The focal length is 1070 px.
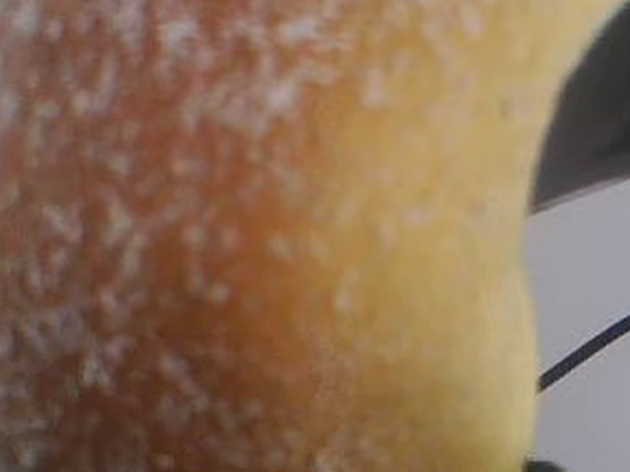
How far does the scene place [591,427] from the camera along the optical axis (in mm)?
911

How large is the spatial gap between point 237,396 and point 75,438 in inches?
0.55

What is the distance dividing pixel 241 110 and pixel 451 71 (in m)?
0.02

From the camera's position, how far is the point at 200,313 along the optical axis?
3.21 inches

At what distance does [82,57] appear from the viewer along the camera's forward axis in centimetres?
8.1

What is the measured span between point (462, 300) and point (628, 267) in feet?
2.67

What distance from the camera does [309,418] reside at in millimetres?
86

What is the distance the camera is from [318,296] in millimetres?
82

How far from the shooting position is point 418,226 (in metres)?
0.08

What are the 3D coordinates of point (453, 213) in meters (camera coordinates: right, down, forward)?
(0.011, -0.002, 0.086)

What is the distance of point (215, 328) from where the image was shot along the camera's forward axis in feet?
0.27

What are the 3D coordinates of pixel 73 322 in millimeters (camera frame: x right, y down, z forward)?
(-19, 7, 83)

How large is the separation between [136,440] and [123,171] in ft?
0.07

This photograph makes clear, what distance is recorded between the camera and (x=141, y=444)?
0.09 meters

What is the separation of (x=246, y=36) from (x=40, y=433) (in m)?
0.04

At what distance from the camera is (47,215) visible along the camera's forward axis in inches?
3.20

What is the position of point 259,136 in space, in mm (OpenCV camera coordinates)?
(-4, -7, 80)
